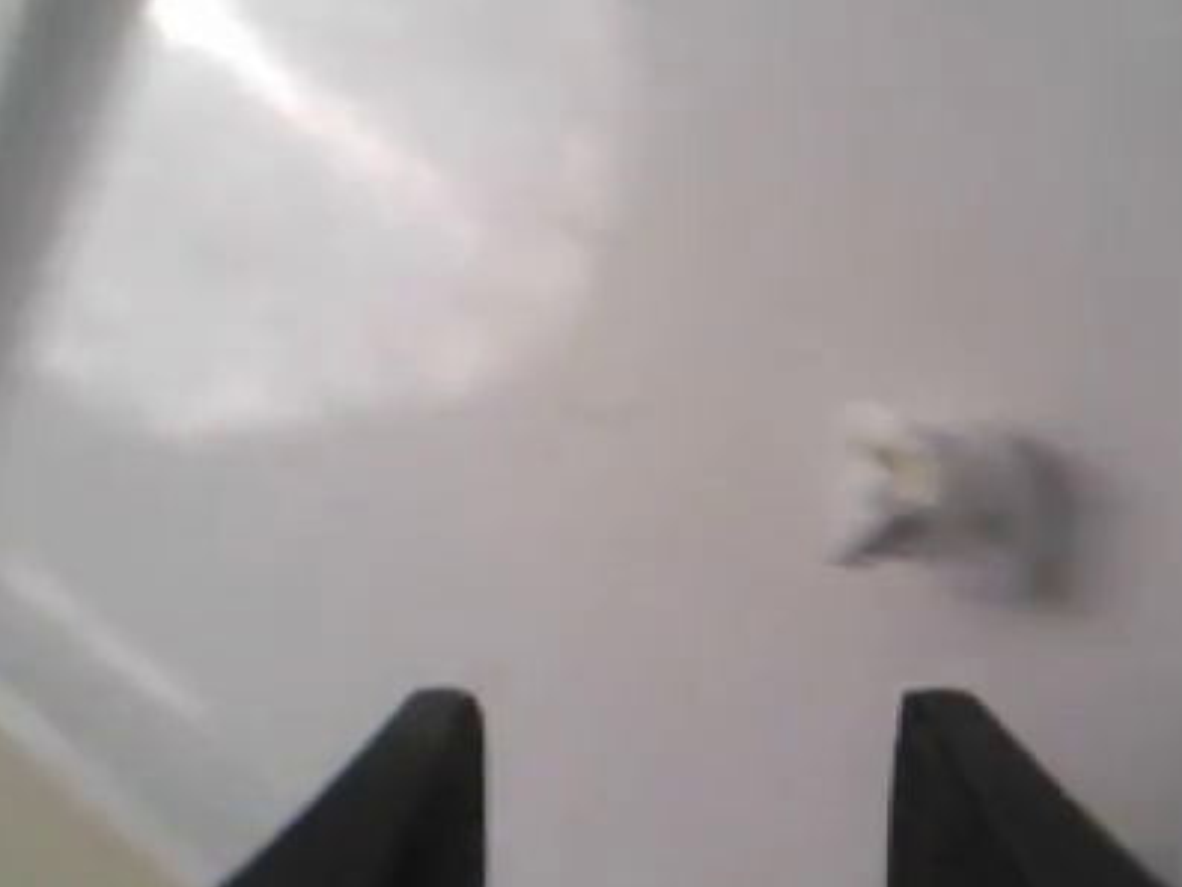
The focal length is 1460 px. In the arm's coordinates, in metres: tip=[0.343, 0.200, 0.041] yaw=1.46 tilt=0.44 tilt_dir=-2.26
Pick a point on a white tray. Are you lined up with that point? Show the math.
White tray: at (480, 141)
Spot straight below the gripper: (854, 635)
Error right in the picture ≈ -0.047 m
Error up in the picture ≈ 0.056 m
Picture right, in the arm's axes = (cos(yaw), sin(yaw)) = (cos(1.46), sin(1.46)) = (0.111, 0.994)
Picture up, in the arm's axes = (-sin(yaw), cos(yaw)) = (-0.994, 0.111)
Move = error right · picture right + error up · picture up = -0.047 · (0.111, 0.994) + 0.056 · (-0.994, 0.111) = (-0.061, -0.041) m
New position = tip + move = (0.343, 0.200) + (-0.061, -0.041) = (0.282, 0.159) m
Length of the move = √((-0.061)² + (-0.041)²) = 0.073 m
Lined up (within 0.02 m)? 0.073 ≥ 0.02, so no
